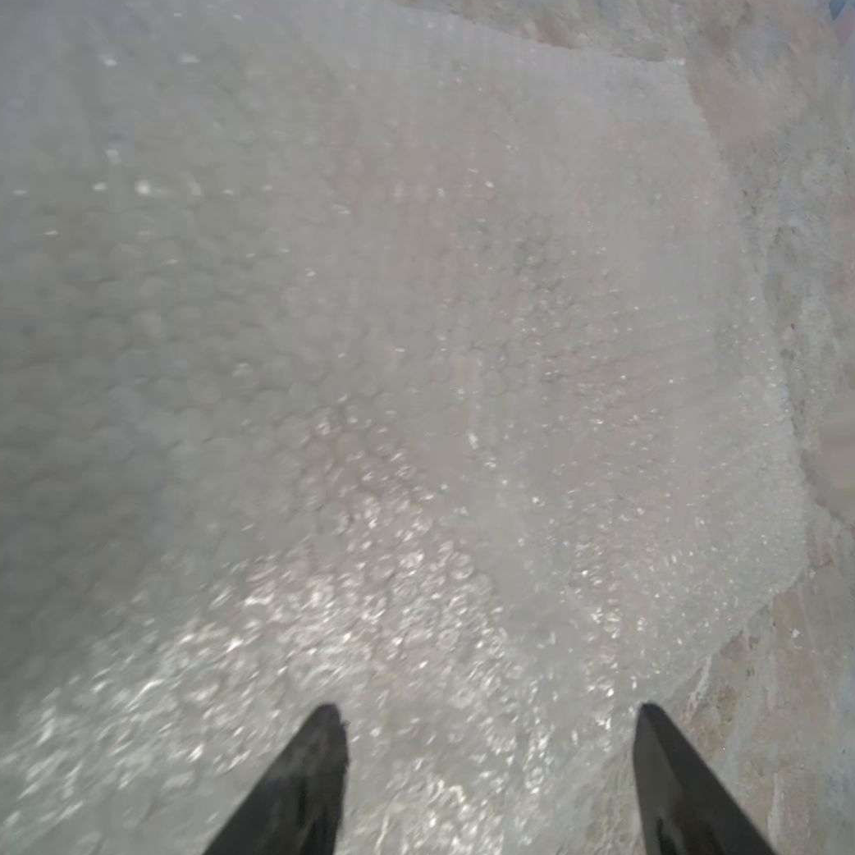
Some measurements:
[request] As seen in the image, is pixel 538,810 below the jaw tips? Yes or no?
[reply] Yes.
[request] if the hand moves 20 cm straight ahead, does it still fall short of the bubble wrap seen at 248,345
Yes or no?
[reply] no
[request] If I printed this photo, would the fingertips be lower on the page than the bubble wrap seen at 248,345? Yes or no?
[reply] Yes.
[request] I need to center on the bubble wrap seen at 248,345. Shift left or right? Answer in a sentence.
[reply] Relative to the end effector, the bubble wrap seen at 248,345 falls on the left.
